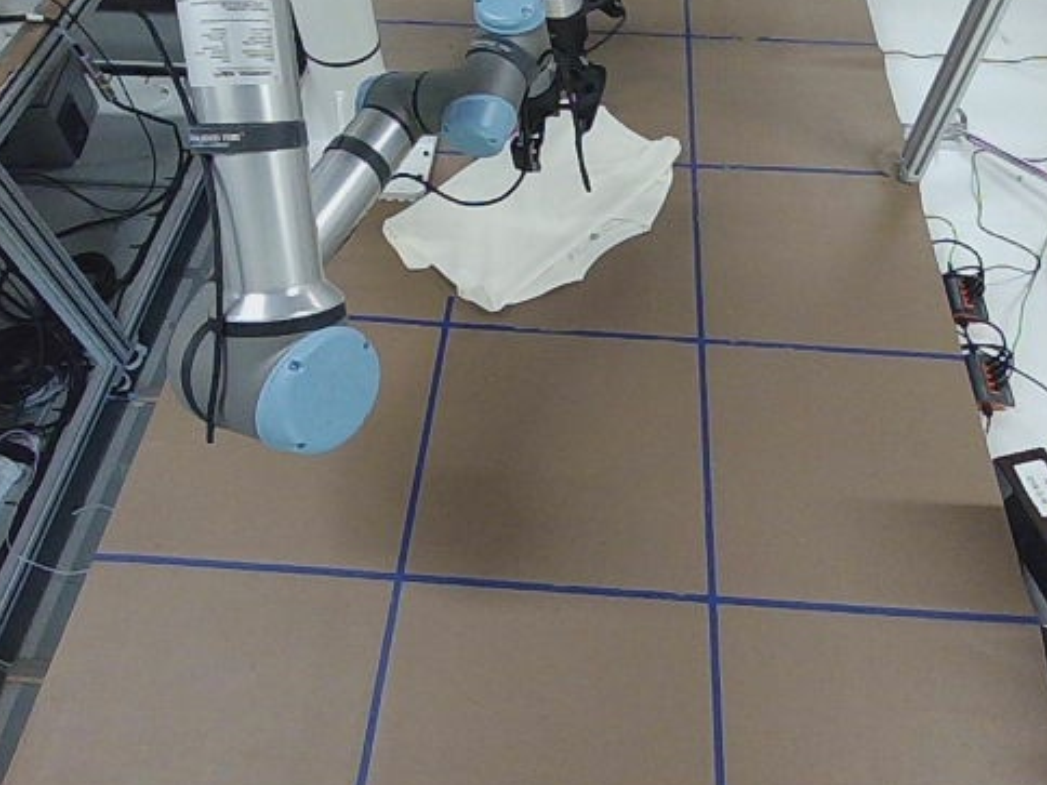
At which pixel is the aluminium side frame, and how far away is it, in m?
(14, 256), 1.724 m
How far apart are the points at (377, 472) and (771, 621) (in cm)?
55.1
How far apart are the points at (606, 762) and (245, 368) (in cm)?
59.4
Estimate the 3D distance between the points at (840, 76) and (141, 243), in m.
1.905
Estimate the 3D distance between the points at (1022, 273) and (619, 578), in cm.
98.0
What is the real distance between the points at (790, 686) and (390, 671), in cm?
47.6
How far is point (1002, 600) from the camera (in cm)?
100.2
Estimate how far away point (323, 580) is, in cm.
101.9
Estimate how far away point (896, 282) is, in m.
1.305
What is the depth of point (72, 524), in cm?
195.5
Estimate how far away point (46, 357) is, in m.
2.051
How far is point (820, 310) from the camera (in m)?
1.270
